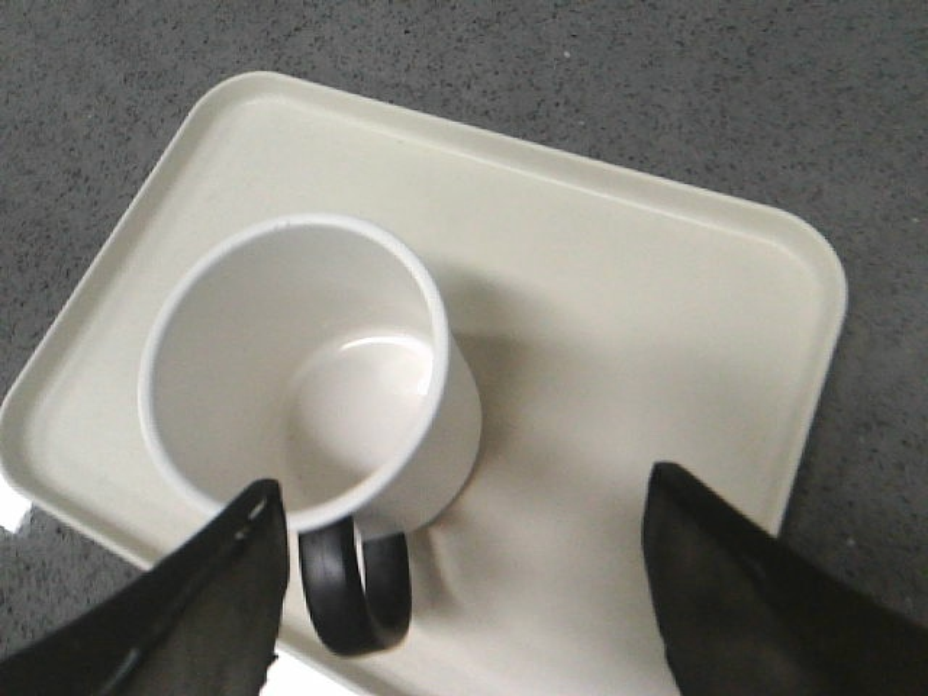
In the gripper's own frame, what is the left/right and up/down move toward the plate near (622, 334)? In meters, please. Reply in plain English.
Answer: The sideways and vertical offset from the gripper's axis to the plate near (622, 334) is 0.060m right and 0.028m down.
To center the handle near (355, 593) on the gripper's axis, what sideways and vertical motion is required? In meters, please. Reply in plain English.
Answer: To line the gripper up with the handle near (355, 593) in its own frame, it should move 0.031m left and 0.062m down.
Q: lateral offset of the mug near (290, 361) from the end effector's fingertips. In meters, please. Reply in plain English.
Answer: The left/right displacement of the mug near (290, 361) relative to the tool tip is 0.072m left.
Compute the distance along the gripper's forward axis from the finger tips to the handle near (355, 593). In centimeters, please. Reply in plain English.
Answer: Ignoring sideways offset, the handle near (355, 593) is ahead of the fingertips along the approach axis by 5.6cm.
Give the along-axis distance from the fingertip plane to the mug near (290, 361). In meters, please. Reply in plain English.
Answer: Looking down the gripper's axis, the fingertips are behind the mug near (290, 361) by 0.167m.
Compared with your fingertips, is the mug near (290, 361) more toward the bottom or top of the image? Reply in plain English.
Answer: The mug near (290, 361) is nearer the top of the image than the fingertips.
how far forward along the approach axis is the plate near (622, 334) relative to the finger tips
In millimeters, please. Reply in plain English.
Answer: Along the gripper's pointing direction, the plate near (622, 334) lies ahead of the fingertips by 163mm.
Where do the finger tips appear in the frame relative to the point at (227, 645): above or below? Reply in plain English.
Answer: The finger tips appear above the point at (227, 645) in the frame.
